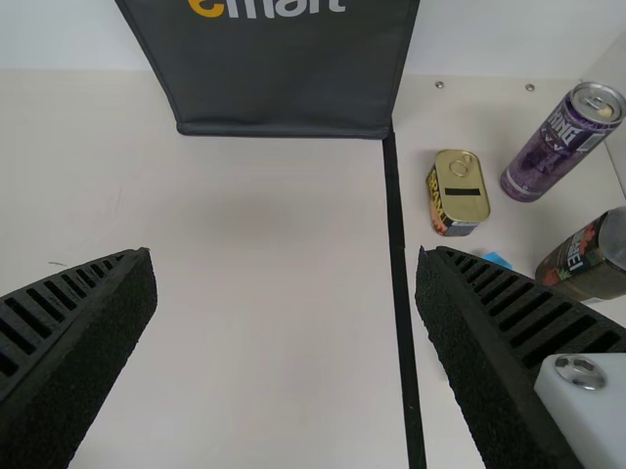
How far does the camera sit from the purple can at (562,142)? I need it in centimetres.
40.3 cm
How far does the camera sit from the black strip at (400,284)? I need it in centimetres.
45.5 cm
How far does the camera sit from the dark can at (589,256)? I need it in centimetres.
36.1 cm
